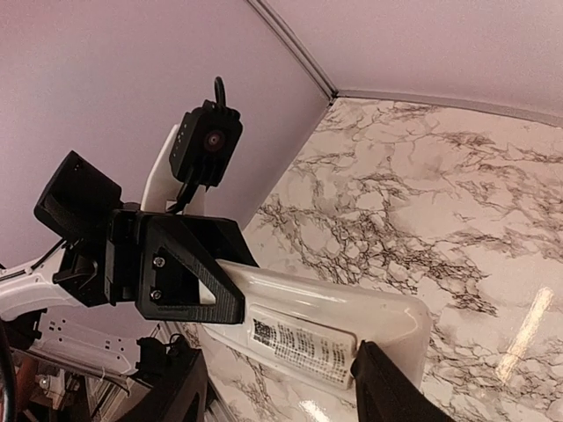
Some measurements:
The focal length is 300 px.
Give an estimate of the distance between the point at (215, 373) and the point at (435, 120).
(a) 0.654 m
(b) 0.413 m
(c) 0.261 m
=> a
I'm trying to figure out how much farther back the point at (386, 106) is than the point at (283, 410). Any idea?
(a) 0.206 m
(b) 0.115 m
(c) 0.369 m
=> a
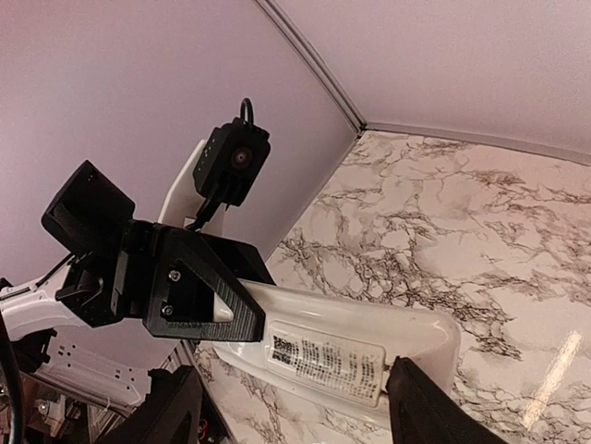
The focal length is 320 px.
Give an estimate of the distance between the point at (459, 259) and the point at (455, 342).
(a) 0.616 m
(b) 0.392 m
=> b
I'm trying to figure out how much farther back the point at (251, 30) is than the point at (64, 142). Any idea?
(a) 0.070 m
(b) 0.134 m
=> b
